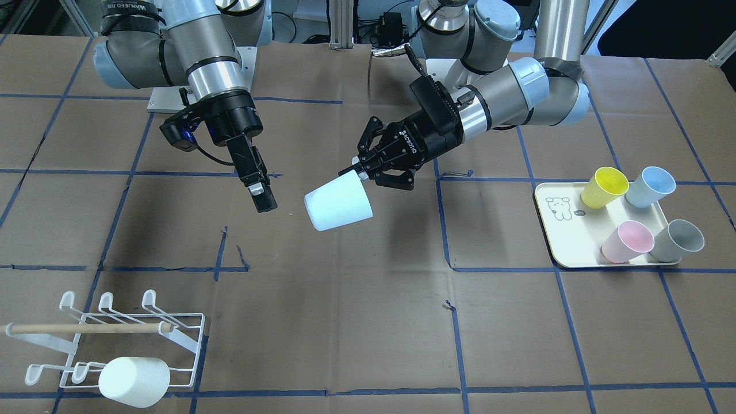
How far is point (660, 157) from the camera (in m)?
1.044
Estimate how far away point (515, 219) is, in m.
0.941
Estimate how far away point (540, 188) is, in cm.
97.9
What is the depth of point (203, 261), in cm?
84.8
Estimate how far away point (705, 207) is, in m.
0.980
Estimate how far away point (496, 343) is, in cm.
79.5
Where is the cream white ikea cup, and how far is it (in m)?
(137, 381), 0.589 m
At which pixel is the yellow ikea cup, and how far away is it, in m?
(606, 184), 0.944 m
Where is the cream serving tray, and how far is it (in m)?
(577, 232), 0.923 m
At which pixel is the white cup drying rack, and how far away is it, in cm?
(101, 336), 76.5 cm
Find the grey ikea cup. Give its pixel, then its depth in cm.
(679, 238), 88.0 cm
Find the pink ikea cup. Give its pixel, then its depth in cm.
(631, 239), 87.7 cm
